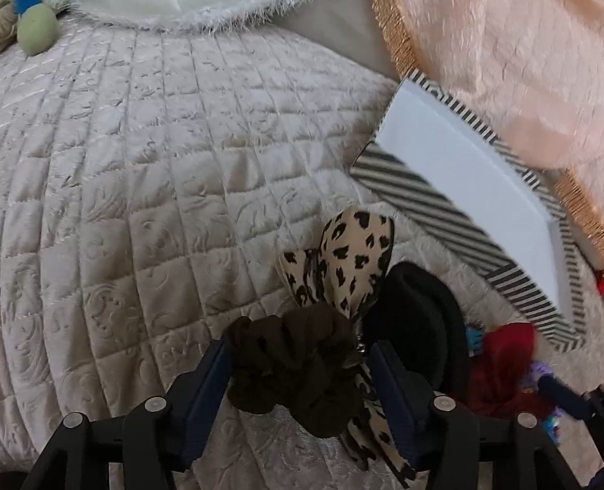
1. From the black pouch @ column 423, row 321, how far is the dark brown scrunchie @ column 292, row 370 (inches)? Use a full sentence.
The black pouch @ column 423, row 321 and the dark brown scrunchie @ column 292, row 370 are 2.5 inches apart.
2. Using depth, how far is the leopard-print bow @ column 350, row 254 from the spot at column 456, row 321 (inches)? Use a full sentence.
The estimated distance from the spot at column 456, row 321 to the leopard-print bow @ column 350, row 254 is 2.4 inches.
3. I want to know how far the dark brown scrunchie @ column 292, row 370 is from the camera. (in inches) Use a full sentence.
From the viewpoint of this photo, the dark brown scrunchie @ column 292, row 370 is 3.9 inches away.
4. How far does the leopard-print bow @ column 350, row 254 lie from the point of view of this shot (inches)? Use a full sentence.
Along the camera's viewing axis, the leopard-print bow @ column 350, row 254 is 5.3 inches out.
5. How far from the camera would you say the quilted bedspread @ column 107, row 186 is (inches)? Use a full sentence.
The camera is separated from the quilted bedspread @ column 107, row 186 by 5.9 inches.
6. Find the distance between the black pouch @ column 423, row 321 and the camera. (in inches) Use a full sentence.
The black pouch @ column 423, row 321 appears at a camera distance of 4.8 inches.
